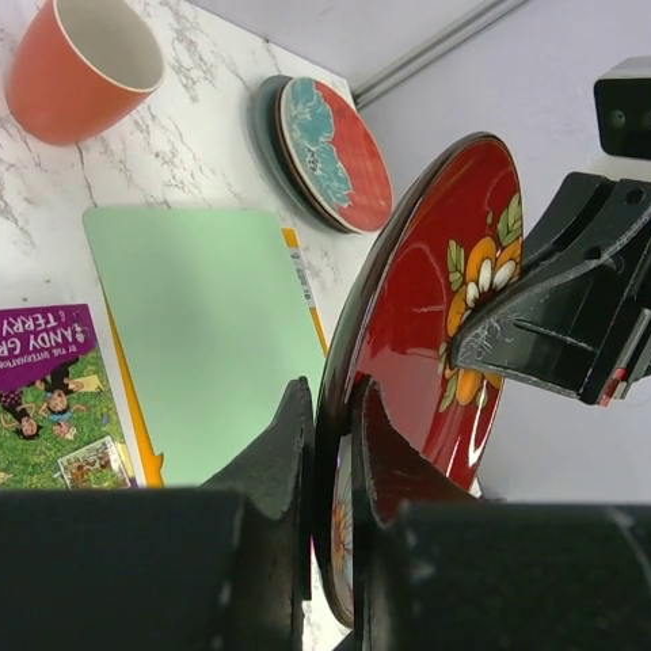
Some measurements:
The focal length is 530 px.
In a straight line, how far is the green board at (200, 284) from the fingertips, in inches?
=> My estimate: 14.2 in.
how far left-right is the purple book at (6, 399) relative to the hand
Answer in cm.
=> About 19.8 cm to the left, I think.
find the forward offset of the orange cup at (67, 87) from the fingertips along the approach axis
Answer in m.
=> 0.269 m.
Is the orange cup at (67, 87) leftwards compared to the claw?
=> Yes
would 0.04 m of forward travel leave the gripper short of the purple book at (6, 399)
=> Yes
